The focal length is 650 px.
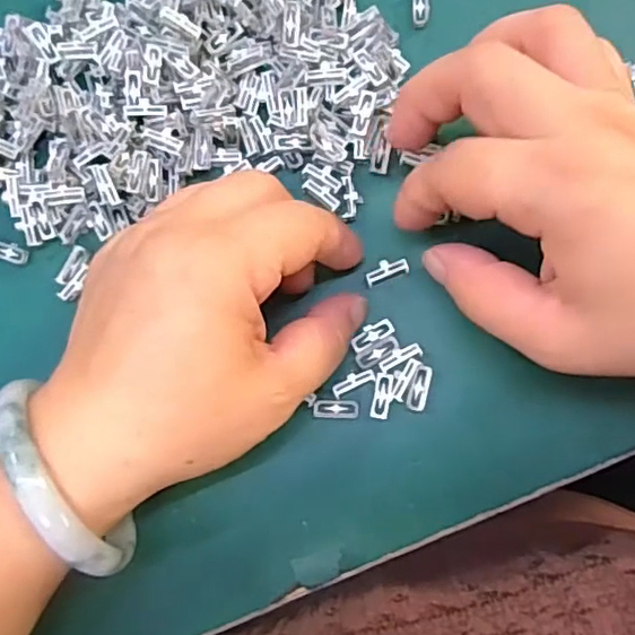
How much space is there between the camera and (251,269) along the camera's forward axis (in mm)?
187

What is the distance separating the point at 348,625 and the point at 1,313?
17.9 centimetres

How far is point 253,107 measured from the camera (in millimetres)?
254

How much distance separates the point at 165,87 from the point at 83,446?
5.46 inches

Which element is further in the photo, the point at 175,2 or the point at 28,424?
the point at 175,2

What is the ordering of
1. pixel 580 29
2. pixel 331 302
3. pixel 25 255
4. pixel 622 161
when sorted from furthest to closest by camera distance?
pixel 25 255
pixel 331 302
pixel 580 29
pixel 622 161

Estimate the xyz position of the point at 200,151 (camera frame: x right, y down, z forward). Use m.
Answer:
(-0.045, -0.064, 0.251)

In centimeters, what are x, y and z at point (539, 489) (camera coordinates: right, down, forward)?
(7.9, 6.2, 23.2)

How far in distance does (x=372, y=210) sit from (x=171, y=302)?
101 millimetres

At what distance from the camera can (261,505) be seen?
239 millimetres

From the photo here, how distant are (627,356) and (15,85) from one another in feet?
0.801

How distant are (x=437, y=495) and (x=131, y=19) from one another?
21.7 cm

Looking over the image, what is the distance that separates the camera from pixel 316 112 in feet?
0.816

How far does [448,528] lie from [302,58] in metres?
0.184

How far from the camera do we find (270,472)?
24.0 centimetres

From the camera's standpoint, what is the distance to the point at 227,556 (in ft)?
0.782

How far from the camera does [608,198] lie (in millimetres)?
170

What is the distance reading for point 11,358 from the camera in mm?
258

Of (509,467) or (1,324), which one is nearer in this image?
(509,467)

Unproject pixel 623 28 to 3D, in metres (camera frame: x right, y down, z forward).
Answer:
(0.119, -0.112, 0.251)

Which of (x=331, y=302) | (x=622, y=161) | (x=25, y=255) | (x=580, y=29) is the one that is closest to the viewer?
(x=622, y=161)

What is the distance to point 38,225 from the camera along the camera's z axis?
25.3 cm

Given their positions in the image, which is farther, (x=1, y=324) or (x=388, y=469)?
(x=1, y=324)
